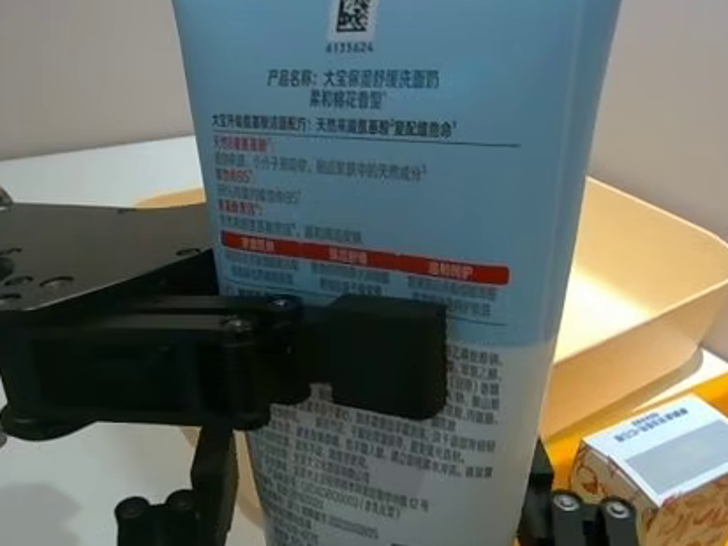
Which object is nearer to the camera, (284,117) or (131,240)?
(284,117)

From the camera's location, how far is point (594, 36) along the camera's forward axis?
0.090m

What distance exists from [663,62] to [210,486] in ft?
1.473

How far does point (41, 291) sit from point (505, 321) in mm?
81

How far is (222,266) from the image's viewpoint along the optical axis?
138 mm

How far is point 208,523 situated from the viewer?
0.142 m

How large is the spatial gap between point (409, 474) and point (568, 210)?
0.054 metres

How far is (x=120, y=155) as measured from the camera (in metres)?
0.720

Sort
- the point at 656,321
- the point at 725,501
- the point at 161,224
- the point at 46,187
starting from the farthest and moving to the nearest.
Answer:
the point at 46,187 > the point at 656,321 > the point at 725,501 > the point at 161,224

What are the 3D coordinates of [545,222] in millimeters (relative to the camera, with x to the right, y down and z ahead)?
(25, -7, 99)

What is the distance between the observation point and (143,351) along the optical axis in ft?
0.363

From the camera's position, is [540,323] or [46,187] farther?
[46,187]

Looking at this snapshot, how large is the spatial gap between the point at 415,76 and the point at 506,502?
3.03 inches

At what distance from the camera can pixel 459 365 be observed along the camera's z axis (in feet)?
0.394

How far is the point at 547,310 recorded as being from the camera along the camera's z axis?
105 mm

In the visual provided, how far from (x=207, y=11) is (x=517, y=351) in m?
0.077

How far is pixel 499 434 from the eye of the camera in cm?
12.1

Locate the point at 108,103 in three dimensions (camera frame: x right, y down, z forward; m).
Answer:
(-0.271, -0.180, 0.729)

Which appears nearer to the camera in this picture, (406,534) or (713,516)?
(406,534)

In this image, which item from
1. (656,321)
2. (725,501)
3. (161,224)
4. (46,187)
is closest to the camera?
(161,224)

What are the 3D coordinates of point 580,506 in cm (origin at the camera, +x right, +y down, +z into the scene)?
(4.6, 5.0, 14.7)

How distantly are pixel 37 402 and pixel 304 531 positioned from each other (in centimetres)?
5.7

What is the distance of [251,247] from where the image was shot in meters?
0.134
